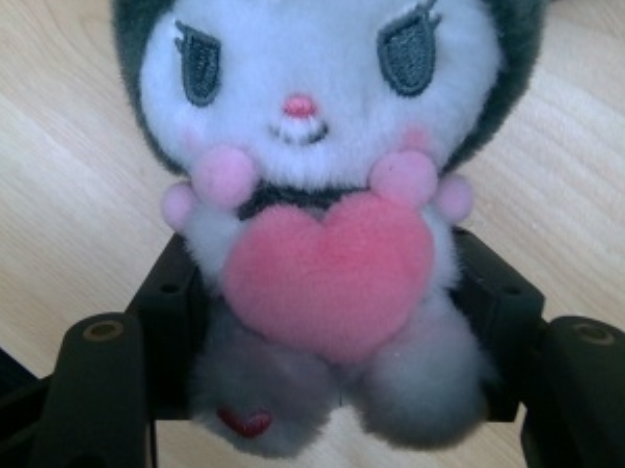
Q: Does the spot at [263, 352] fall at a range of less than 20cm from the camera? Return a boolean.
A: True
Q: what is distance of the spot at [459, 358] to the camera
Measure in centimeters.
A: 7.1
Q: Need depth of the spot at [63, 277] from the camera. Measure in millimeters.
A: 192
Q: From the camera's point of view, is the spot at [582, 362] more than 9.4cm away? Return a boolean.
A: False
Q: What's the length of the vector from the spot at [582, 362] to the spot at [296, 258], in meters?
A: 0.041
